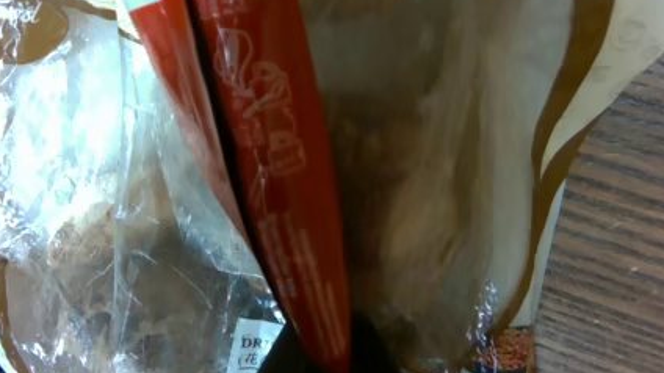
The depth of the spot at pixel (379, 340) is 8.2 centimetres.
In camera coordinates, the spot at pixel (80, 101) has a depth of 9.4 centimetres.
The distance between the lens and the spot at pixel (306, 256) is 7.2 centimetres.
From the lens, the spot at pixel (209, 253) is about 9.2 centimetres away.
